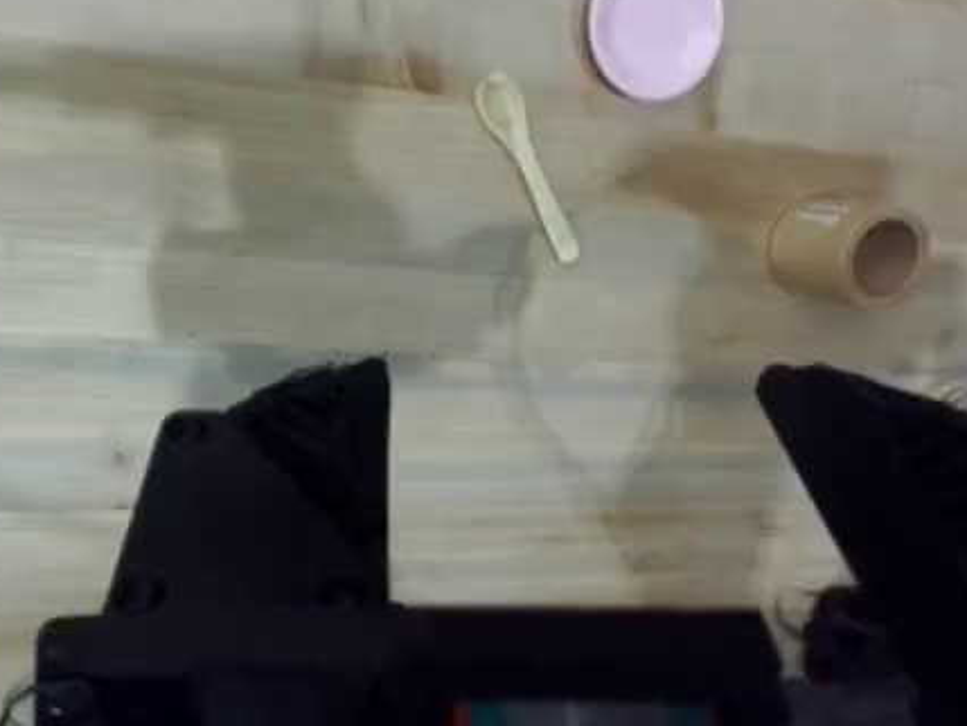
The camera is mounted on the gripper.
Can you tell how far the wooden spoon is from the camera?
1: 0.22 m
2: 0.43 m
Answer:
2
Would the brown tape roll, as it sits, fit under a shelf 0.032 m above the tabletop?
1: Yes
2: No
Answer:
2
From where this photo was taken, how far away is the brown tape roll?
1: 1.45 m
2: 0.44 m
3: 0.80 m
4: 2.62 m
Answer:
2
